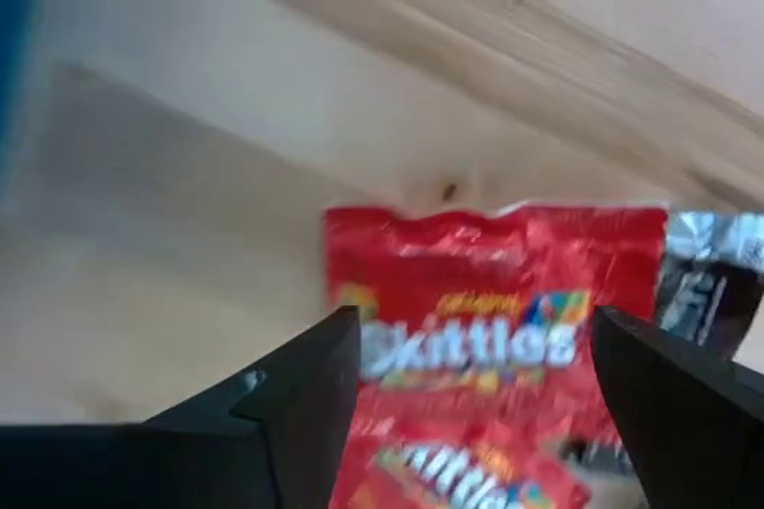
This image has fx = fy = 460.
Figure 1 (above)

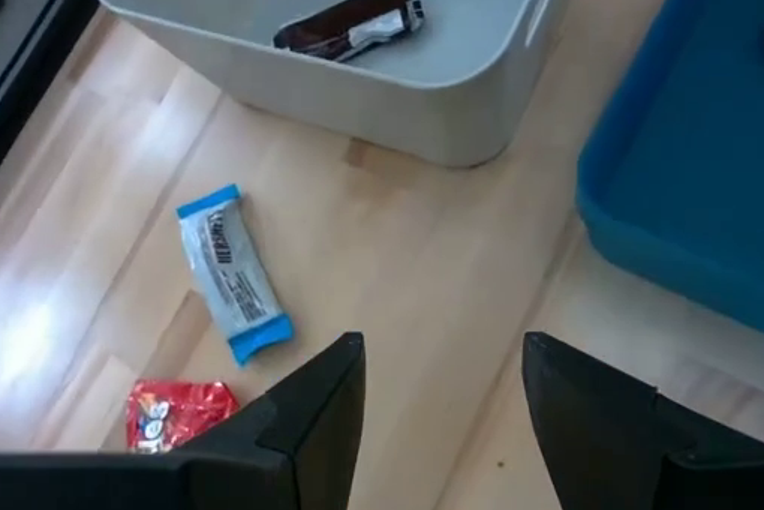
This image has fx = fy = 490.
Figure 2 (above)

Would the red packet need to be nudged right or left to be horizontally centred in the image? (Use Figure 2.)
right
